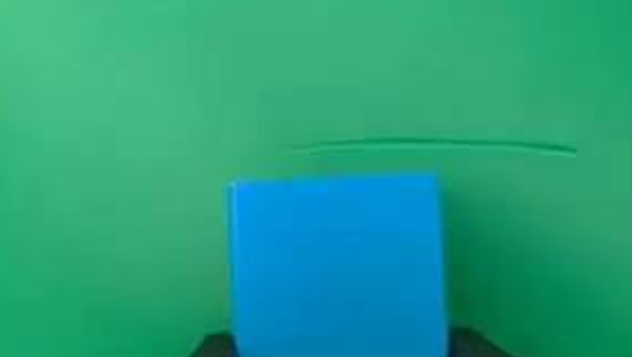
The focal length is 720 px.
**6 cm: is the spot at pixel <446, 43> farther than that from the camera?
[a] Yes
[b] No**
[a] Yes

**20 cm: is the spot at pixel <278, 194> farther than that from the camera?
[a] No
[b] Yes**
[a] No

**4 cm: is the spot at pixel <371, 271> farther than that from the camera?
[a] No
[b] Yes**
[b] Yes

**5.6 cm: is the spot at pixel <386, 21> farther than that from the camera?
[a] Yes
[b] No**
[a] Yes

**20 cm: is the spot at pixel <251, 347> farther than that from the camera?
[a] No
[b] Yes**
[a] No

**5 cm: is the spot at pixel <187, 116> farther than that from the camera?
[a] Yes
[b] No**
[a] Yes

**What's the distance from my viewpoint to the spot at pixel <506, 131>?
[a] 20.2 cm
[b] 10.3 cm**
[b] 10.3 cm

**So how far is the spot at pixel <446, 43> from the spot at pixel <386, 21>?**
0.9 cm.

